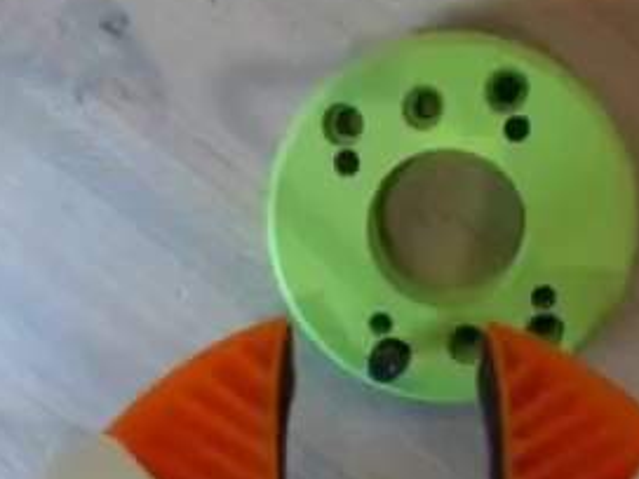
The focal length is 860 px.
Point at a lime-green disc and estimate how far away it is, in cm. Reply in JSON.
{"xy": [463, 92], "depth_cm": 20.1}
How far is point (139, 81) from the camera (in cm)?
23.3
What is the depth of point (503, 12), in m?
0.215
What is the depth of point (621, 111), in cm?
21.8
